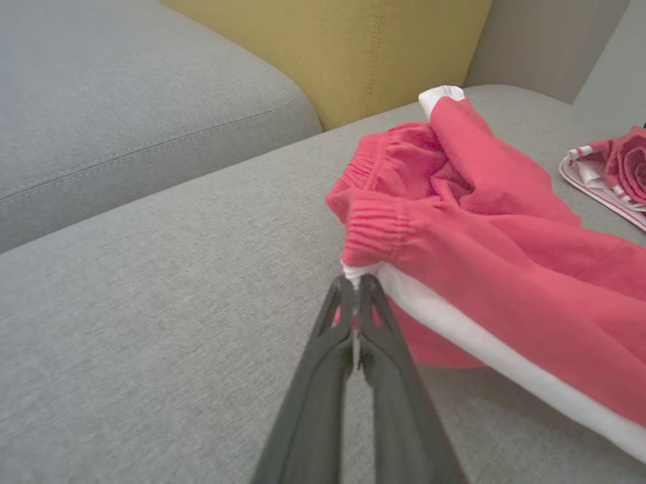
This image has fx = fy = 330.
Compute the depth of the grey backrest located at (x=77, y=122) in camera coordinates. Around 35.8 cm.
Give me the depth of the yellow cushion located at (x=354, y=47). Looks like 46.2 cm.
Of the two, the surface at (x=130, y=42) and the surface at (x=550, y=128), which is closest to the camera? It's the surface at (x=550, y=128).
